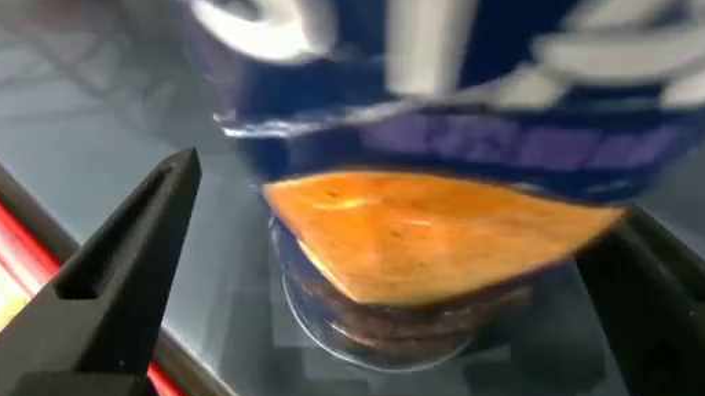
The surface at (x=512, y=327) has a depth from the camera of 13 cm.
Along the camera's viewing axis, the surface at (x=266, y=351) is 14 cm out.
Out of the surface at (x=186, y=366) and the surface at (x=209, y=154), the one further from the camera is the surface at (x=209, y=154).
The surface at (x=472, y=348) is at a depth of 13 cm.
